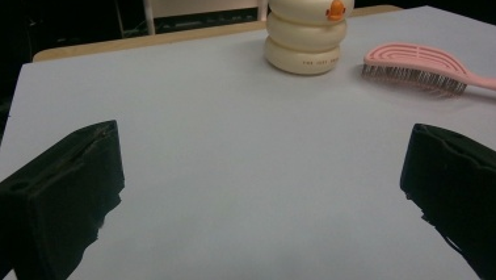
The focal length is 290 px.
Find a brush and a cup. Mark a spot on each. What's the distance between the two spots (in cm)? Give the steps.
Brush: pixel (416, 66), depth ≈ 33.4 cm
Cup: pixel (310, 24), depth ≈ 32.6 cm
Gap in the image plane ≈ 13.6 cm
Depth gap = 33.4 − 32.6 = 0.8 cm
Straight-line distance = √(gap in the image plane² + depth gap²) = √(13.6² + 0.8²) = 13.6 cm
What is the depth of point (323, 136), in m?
0.273
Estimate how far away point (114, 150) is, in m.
0.083
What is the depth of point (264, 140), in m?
0.267
